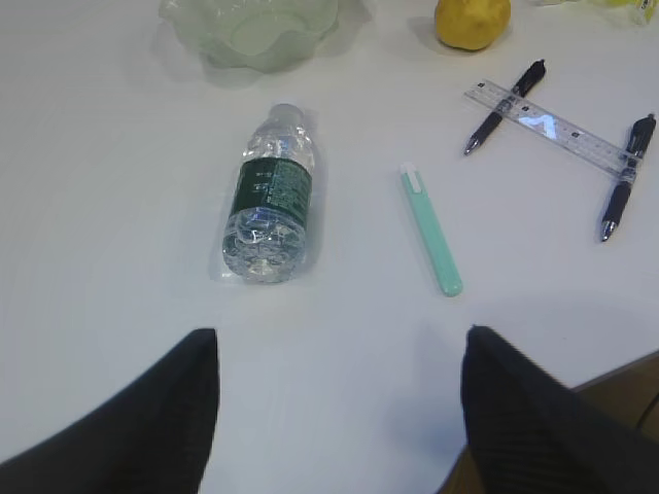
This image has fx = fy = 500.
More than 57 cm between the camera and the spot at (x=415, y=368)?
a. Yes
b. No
b.
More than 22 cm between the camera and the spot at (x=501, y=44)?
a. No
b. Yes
b.
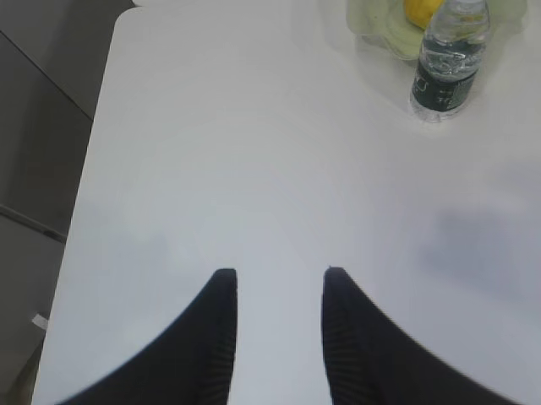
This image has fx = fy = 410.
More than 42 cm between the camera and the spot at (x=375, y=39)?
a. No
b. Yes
b.
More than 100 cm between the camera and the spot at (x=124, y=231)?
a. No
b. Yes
a.
